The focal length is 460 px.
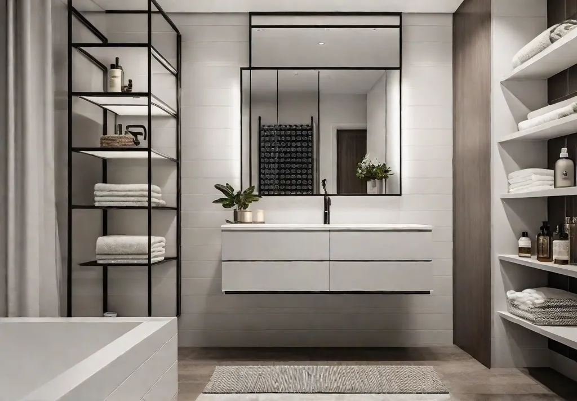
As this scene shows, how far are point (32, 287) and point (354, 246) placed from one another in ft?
6.03

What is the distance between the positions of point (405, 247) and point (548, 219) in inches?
35.5

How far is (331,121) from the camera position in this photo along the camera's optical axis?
345cm

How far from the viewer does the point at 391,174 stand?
345cm

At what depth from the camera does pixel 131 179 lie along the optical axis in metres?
3.43

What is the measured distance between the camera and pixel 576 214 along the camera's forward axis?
102 inches

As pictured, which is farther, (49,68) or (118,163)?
(118,163)

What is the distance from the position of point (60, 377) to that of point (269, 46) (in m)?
2.76

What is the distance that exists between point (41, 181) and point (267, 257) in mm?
1367

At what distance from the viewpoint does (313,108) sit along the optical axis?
345cm

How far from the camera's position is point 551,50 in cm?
237

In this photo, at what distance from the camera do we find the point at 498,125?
2.87 meters

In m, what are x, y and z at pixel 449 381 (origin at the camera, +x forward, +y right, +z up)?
(2.72, 0.96, -1.07)

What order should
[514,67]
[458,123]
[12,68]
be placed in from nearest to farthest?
1. [12,68]
2. [514,67]
3. [458,123]

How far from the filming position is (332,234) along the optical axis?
2953 mm

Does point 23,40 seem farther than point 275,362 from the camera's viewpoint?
No

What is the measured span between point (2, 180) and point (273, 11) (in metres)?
2.21

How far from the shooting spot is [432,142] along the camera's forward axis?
3.48m

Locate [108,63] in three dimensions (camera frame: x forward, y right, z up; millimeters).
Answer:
(3264, -1283, 974)

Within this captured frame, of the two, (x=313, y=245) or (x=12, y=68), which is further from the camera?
(x=313, y=245)

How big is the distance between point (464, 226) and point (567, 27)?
4.69ft

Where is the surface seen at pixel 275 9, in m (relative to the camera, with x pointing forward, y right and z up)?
(3.43, -0.09, 1.43)

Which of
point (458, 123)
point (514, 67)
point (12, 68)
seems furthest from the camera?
point (458, 123)
